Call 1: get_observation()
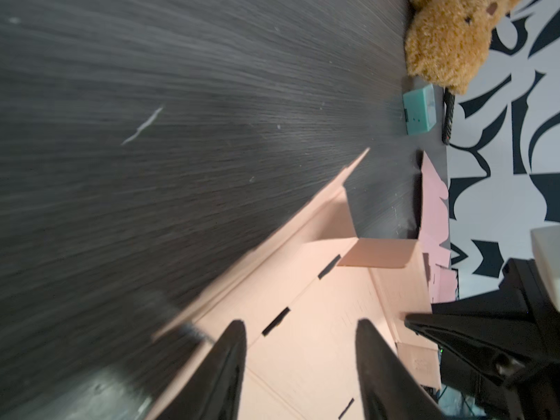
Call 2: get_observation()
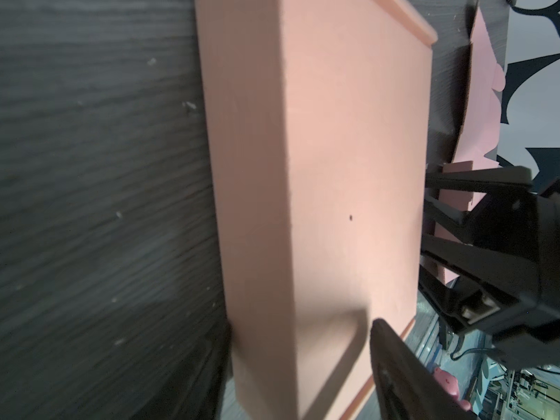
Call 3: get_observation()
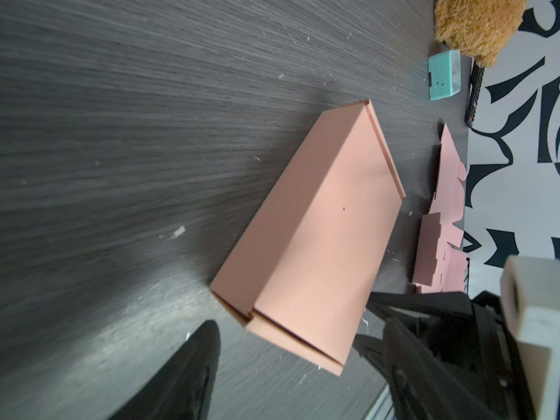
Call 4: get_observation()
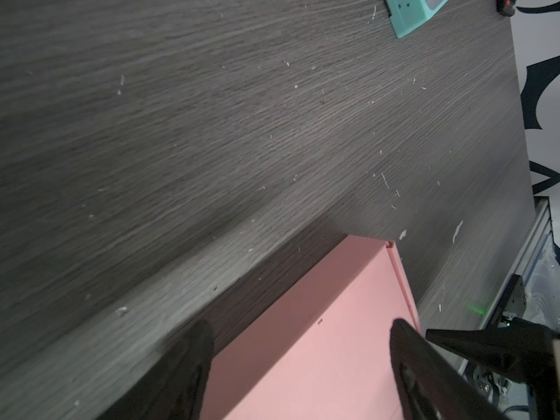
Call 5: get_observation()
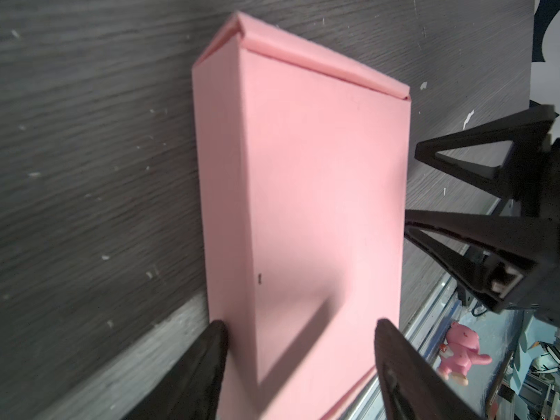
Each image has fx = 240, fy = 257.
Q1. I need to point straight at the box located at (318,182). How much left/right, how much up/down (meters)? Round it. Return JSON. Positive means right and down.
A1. {"right_m": 0.01, "down_m": -0.05}

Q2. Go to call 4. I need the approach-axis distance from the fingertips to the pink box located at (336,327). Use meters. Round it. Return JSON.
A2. {"estimate_m": 0.03}

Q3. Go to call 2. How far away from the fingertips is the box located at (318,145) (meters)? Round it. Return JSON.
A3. {"estimate_m": 0.07}

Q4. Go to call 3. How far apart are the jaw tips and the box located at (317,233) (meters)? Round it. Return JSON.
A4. {"estimate_m": 0.05}

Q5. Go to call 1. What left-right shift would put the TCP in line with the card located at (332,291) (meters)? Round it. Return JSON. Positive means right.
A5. {"right_m": 0.03}

